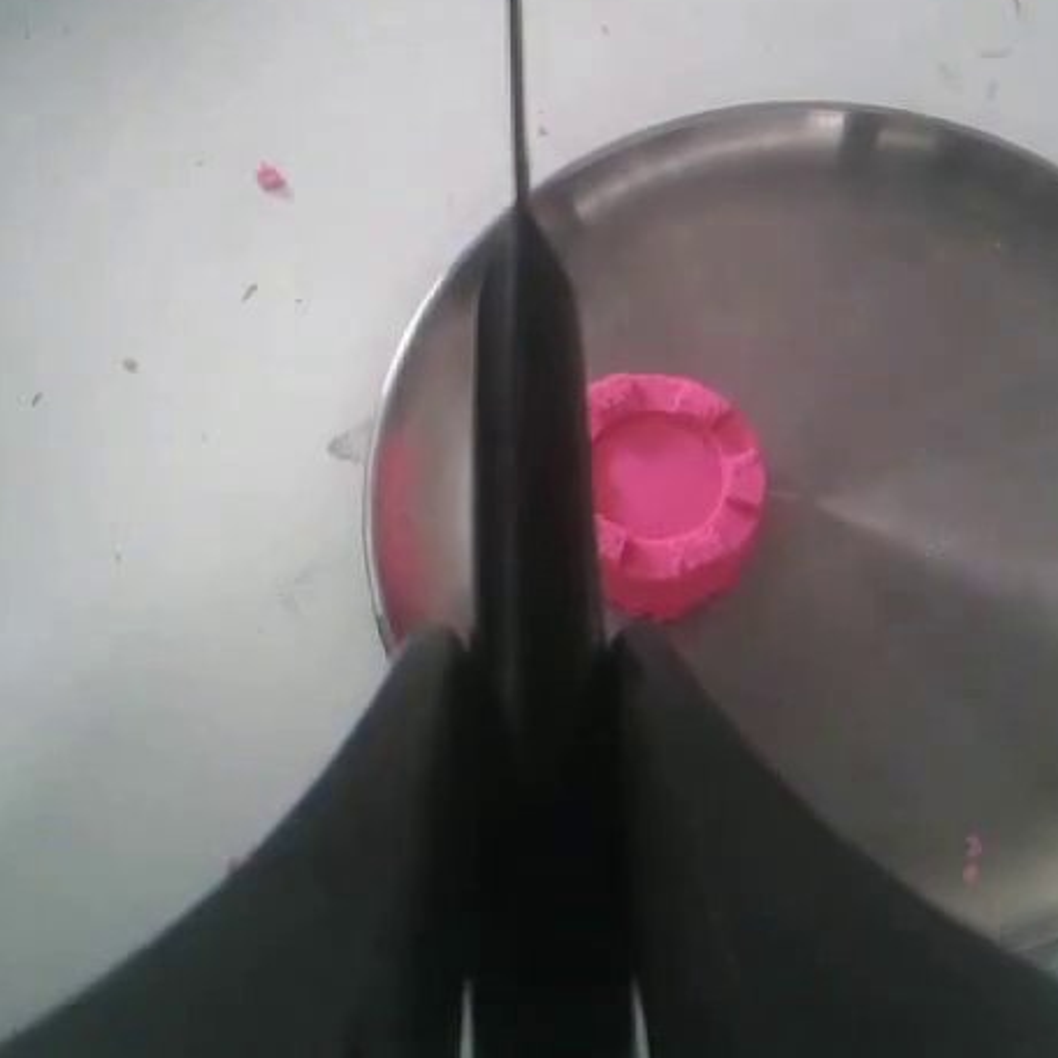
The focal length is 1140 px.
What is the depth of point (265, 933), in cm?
7.3
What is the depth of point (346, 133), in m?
0.432
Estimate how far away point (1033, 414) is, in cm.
36.0
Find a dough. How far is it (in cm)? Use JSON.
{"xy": [669, 493], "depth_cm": 33.5}
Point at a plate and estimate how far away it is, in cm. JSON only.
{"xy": [982, 546], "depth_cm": 34.6}
